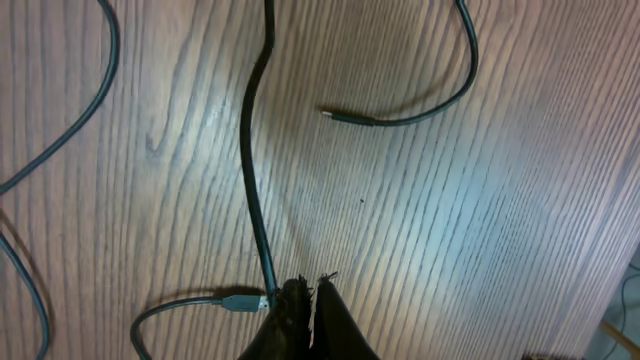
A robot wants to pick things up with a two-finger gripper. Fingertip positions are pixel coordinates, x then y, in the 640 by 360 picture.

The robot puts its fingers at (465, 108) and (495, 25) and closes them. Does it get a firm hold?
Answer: No

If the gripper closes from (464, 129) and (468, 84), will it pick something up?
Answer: No

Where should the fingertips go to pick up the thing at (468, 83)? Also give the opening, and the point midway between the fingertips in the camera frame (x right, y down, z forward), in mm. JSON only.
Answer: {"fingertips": [[433, 82], [452, 115]], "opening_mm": 28, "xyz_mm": [89, -56, 230]}

